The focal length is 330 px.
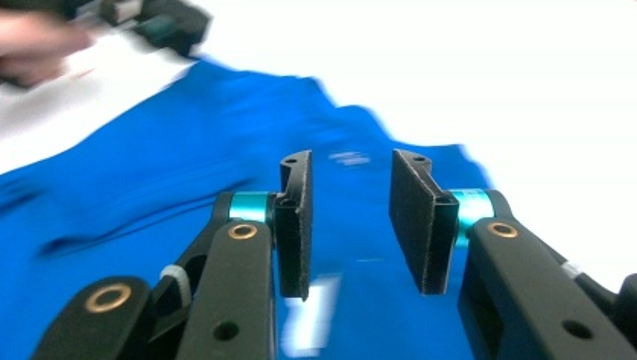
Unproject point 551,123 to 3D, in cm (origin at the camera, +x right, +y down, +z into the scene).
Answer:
(15.6, -3.8, 22.0)

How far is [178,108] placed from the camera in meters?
0.23

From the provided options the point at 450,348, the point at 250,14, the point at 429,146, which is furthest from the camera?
the point at 250,14

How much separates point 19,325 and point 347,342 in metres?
0.16

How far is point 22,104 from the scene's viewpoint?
0.26m

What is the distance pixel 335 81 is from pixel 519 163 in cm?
14.0

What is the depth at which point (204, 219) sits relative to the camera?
18.6 centimetres

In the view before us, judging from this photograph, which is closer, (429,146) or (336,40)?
(429,146)

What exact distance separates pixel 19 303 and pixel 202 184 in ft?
0.34

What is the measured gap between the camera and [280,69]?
272 mm

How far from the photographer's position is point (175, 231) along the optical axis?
0.598ft

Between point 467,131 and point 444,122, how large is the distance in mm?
16

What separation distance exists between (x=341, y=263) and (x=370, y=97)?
0.433ft

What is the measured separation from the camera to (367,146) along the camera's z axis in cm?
20.4

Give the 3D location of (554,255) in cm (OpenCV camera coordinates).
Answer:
(4.6, 1.5, 6.4)

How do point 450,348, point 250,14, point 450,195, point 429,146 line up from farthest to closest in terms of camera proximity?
point 250,14 → point 429,146 → point 450,348 → point 450,195

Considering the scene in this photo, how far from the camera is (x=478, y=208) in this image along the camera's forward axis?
7.7cm

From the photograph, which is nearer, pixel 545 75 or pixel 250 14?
pixel 545 75

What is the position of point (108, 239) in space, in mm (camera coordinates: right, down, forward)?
(-116, 33, 181)

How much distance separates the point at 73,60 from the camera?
0.30 m

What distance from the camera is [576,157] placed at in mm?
202

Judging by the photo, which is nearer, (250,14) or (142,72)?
(142,72)

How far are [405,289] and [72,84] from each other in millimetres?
304
